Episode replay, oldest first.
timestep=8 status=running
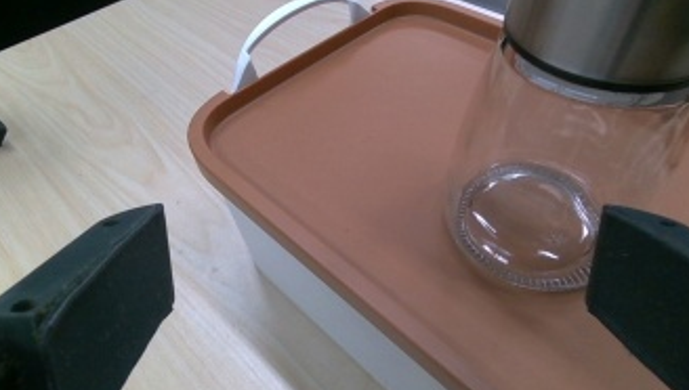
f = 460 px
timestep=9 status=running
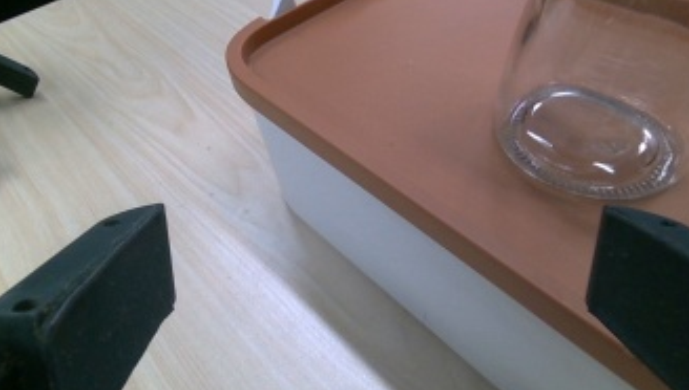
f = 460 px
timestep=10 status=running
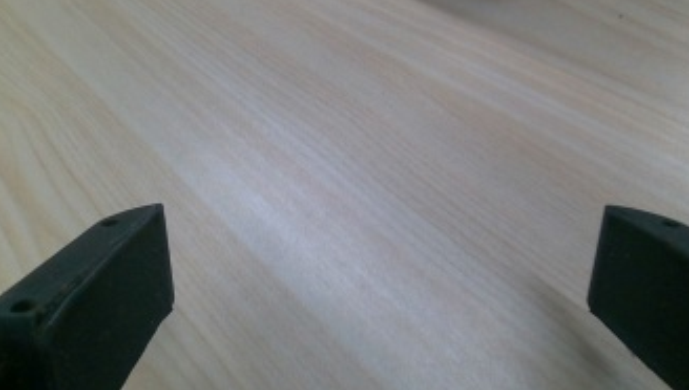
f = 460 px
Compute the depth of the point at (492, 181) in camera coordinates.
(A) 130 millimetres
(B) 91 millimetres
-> A
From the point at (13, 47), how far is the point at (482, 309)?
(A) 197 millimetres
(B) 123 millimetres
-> A
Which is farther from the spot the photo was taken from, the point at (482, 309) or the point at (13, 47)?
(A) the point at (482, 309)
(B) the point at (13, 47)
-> B
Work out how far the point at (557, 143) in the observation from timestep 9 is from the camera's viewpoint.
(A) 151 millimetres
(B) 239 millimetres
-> A
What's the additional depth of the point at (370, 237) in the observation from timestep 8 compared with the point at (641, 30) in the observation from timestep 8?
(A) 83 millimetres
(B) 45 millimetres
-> A
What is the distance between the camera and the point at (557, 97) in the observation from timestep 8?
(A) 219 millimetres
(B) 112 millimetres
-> B
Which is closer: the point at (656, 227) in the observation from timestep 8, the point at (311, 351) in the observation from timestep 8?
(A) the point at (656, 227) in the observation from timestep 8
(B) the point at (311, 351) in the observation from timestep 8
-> A
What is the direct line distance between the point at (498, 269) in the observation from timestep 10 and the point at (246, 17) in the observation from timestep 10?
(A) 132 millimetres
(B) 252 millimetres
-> A
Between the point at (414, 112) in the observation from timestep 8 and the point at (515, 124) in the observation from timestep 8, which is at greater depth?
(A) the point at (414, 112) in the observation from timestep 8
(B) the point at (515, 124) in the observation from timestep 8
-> A
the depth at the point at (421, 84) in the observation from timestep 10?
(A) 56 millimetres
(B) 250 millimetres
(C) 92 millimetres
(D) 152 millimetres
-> D
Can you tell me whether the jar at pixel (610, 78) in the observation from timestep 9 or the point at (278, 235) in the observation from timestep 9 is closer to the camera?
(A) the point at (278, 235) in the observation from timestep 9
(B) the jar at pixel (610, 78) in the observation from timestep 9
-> B
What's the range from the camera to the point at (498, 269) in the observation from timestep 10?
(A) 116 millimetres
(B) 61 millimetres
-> A
